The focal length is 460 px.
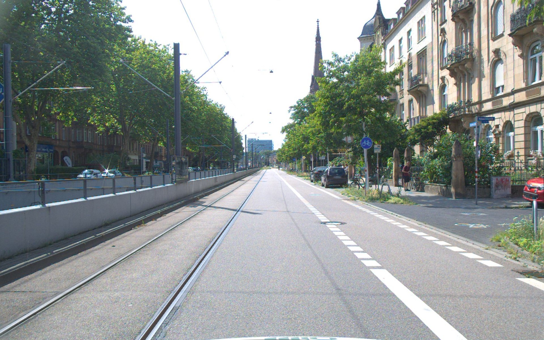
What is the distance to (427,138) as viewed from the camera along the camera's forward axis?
3588 cm

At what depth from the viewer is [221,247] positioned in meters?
8.89

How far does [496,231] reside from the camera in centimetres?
1018

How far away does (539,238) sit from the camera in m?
8.40

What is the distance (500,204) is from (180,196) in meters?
13.8

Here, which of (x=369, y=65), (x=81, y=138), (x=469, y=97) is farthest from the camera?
(x=81, y=138)

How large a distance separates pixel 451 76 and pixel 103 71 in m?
27.4

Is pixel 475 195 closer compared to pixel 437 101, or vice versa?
pixel 475 195

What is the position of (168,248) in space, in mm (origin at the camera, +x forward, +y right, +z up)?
(8746, -2062, -1490)

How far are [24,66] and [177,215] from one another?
23.6 m

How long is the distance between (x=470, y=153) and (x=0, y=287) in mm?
20871

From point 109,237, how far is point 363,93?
16547 millimetres

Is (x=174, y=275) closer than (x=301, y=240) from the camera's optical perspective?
Yes

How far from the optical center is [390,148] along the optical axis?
123 feet

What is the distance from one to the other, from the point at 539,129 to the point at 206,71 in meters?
18.0

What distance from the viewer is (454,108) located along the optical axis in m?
35.4

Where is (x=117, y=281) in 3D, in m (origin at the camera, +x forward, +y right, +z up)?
(6.25, -2.17, -1.49)

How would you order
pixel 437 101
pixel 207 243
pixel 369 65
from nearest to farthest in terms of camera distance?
pixel 207 243 < pixel 369 65 < pixel 437 101

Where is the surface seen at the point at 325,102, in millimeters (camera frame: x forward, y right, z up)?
(26123, 2798, 3498)

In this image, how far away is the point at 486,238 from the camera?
10.0m

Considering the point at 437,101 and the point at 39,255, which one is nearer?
the point at 39,255

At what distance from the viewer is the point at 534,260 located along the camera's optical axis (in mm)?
7268

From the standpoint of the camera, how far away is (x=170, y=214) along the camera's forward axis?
1549cm
